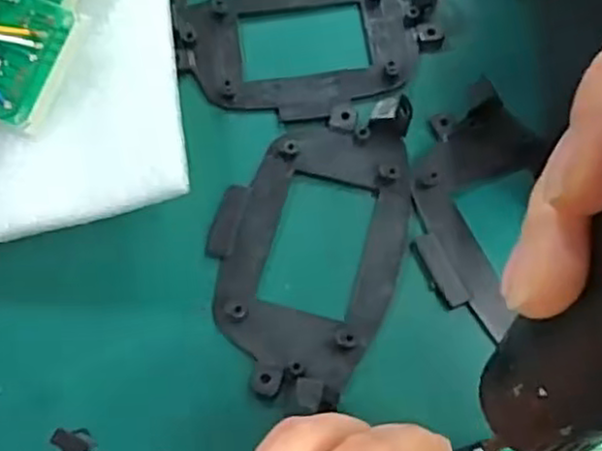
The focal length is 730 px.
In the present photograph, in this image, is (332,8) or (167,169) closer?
(167,169)

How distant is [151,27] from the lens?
0.28 meters

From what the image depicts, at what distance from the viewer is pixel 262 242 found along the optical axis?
0.28 m

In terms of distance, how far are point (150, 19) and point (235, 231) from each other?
8.9cm

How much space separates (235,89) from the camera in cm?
30.2

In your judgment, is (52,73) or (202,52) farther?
(202,52)

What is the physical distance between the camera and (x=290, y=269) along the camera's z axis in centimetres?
27.1

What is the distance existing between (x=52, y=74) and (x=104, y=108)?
2.5cm

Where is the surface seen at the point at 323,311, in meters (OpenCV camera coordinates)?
(0.008, 0.031, 0.263)

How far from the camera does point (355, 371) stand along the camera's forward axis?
254 mm

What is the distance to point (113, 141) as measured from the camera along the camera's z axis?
10.58 inches

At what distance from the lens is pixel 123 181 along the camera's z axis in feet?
0.87

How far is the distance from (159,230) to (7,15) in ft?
0.33

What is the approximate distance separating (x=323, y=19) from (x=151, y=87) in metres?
0.09

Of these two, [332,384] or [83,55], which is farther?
[83,55]

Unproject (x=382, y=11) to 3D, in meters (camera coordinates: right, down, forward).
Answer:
(0.035, -0.093, 0.316)

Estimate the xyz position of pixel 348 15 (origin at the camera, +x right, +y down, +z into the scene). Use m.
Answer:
(0.021, -0.092, 0.317)

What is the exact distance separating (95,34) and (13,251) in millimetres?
88

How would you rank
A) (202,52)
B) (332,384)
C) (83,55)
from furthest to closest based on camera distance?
(202,52), (83,55), (332,384)

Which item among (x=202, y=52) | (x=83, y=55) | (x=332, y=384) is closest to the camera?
(x=332, y=384)

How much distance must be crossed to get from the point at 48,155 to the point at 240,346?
0.10 m

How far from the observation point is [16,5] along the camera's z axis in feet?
0.93

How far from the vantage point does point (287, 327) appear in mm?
261
